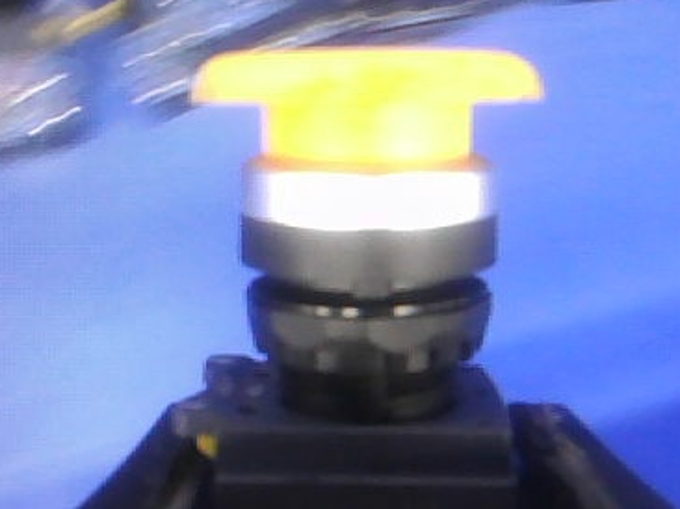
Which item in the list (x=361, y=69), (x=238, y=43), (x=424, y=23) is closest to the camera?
(x=361, y=69)

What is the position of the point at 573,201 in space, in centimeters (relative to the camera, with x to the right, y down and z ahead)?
(8.3, -1.9, 32.1)

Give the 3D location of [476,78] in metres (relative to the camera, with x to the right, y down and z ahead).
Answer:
(0.014, -0.018, 0.096)

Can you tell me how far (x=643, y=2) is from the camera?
32.9 centimetres

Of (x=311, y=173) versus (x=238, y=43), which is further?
(x=238, y=43)

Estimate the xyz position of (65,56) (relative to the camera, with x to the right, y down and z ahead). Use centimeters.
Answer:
(-9.0, -6.5, 30.2)

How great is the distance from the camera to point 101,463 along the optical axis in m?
0.300

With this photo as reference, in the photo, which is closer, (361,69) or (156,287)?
(361,69)

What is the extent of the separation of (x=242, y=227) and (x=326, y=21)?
192 mm

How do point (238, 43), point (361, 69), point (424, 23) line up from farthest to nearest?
point (424, 23), point (238, 43), point (361, 69)

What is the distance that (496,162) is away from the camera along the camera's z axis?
1.051 feet

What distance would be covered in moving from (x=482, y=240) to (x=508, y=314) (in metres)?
0.219

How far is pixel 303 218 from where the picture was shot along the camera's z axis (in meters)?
0.098

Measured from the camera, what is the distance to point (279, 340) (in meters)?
0.103

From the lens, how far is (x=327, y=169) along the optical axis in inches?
3.80

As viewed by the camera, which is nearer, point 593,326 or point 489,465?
point 489,465

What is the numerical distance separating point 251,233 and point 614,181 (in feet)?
0.806

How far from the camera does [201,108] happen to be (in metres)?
0.316

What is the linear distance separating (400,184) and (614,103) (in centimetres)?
25.2

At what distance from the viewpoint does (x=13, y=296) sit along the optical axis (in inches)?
11.95

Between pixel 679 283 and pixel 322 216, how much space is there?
255mm

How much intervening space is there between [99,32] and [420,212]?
223 mm

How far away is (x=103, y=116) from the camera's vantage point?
12.31 inches
